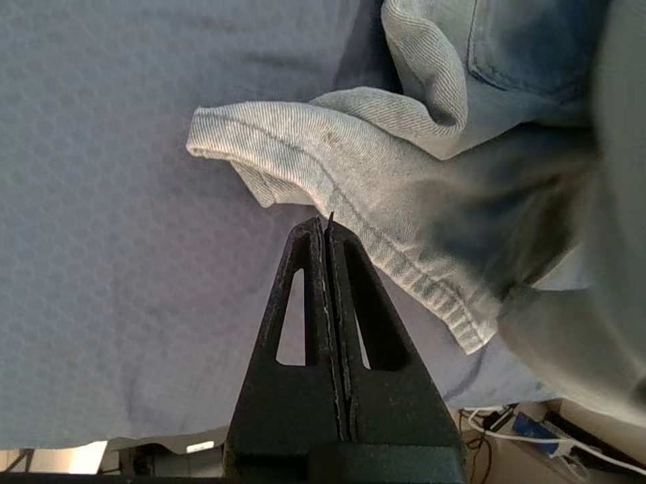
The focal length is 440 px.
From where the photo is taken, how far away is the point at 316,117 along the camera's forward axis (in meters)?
0.183

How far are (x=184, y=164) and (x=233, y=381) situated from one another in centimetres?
13.4

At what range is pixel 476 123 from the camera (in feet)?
0.776

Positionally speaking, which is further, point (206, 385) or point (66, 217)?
point (206, 385)

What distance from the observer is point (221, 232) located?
0.733 feet

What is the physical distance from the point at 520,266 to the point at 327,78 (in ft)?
0.636

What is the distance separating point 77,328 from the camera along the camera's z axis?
0.647ft

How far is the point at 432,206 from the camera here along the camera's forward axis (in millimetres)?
260

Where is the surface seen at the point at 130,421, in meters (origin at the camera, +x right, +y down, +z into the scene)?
(-0.111, 0.104, 0.241)

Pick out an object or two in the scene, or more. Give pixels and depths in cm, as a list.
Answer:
- pocket [526,47]: 24.5 cm
- pale denim garment [363,175]: 21.0 cm
- bed [21,236]: 17.4 cm

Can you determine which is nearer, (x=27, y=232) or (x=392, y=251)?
(x=27, y=232)

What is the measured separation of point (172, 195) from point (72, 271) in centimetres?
5.7

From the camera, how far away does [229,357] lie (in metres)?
0.251

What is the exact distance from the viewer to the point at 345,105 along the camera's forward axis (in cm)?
20.2

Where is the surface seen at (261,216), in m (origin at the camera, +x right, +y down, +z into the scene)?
(-0.034, -0.013, 0.234)

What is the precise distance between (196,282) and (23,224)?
0.084m

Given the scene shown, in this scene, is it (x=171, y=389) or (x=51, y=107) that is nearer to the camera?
(x=51, y=107)

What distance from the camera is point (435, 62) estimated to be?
0.207 meters
